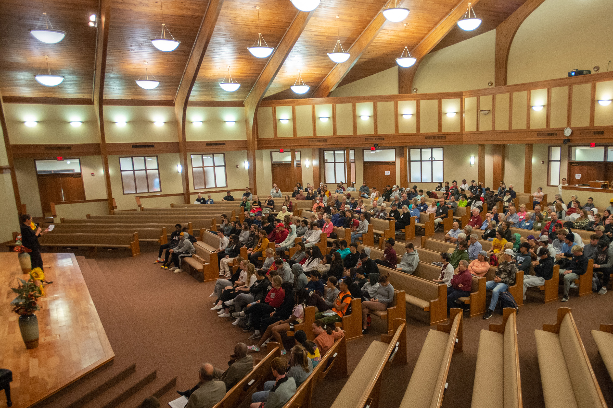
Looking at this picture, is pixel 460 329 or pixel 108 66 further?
pixel 108 66

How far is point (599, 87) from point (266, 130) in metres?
11.0

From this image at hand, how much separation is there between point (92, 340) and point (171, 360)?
3.21ft

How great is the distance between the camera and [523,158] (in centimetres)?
1447

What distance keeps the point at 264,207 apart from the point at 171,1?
6.13m

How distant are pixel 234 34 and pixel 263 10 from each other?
1284 mm

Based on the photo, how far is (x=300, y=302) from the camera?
5.71m

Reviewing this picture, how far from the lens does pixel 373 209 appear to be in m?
11.2

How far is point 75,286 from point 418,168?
13.6 metres

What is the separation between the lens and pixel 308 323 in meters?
5.37

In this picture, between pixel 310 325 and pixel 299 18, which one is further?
pixel 299 18

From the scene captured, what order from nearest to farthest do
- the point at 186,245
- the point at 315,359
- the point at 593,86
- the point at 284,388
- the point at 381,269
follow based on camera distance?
1. the point at 284,388
2. the point at 315,359
3. the point at 381,269
4. the point at 186,245
5. the point at 593,86

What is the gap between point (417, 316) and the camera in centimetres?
604

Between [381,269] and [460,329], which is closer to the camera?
[460,329]

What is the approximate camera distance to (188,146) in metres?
15.9

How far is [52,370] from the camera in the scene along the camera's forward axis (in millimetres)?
4324

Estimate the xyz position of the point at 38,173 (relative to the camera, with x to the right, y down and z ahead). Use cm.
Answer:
(-962, -109, 1464)

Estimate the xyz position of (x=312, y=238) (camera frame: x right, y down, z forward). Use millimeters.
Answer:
(145, 776, 9102)

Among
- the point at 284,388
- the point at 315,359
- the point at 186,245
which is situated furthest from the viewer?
the point at 186,245

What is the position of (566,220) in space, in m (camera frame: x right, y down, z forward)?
(5.57, 0.36, 8.75)

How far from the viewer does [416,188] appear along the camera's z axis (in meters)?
14.4

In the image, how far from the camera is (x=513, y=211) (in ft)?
29.9

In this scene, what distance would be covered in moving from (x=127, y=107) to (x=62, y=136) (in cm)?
240
